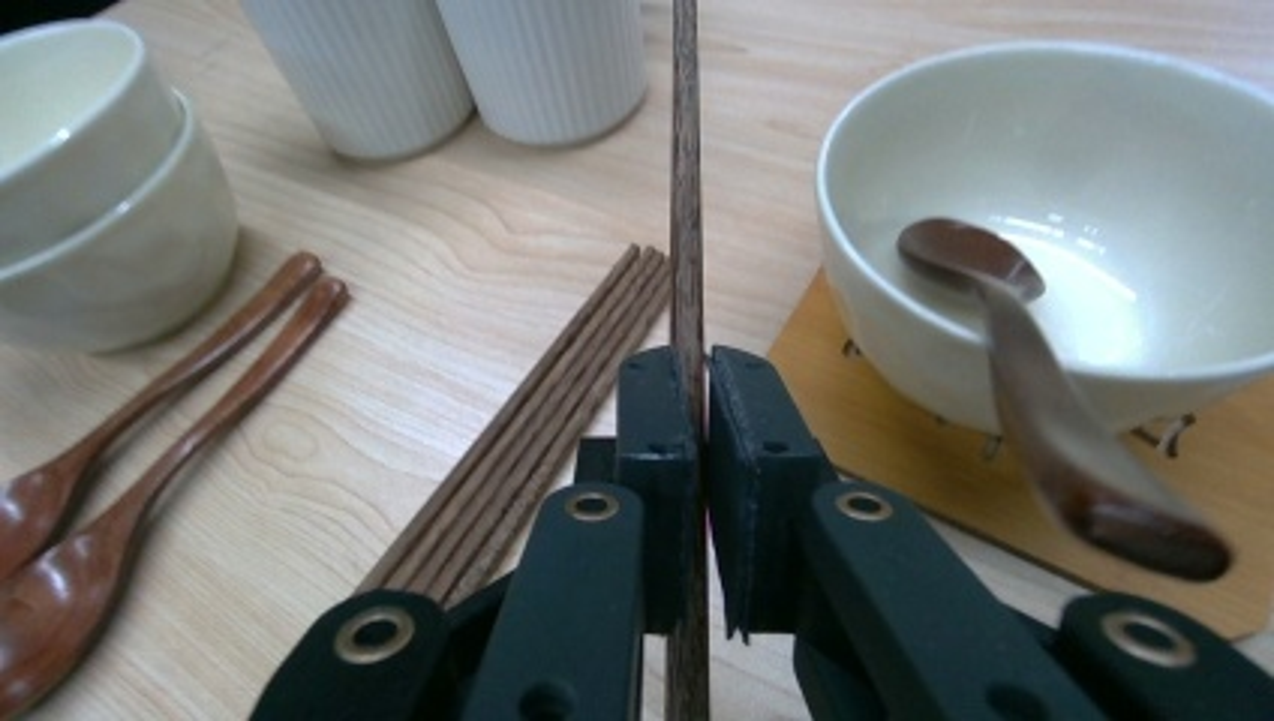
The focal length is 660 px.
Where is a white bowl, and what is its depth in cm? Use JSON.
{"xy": [109, 289], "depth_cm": 23.2}
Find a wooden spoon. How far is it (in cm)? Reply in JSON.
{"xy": [40, 497], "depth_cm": 21.7}
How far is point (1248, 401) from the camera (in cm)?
19.0
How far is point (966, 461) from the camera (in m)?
0.189
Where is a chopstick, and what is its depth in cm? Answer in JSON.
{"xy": [443, 554], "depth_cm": 19.4}
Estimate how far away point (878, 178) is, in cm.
20.4
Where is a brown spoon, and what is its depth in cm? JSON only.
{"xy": [58, 593], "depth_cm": 19.5}
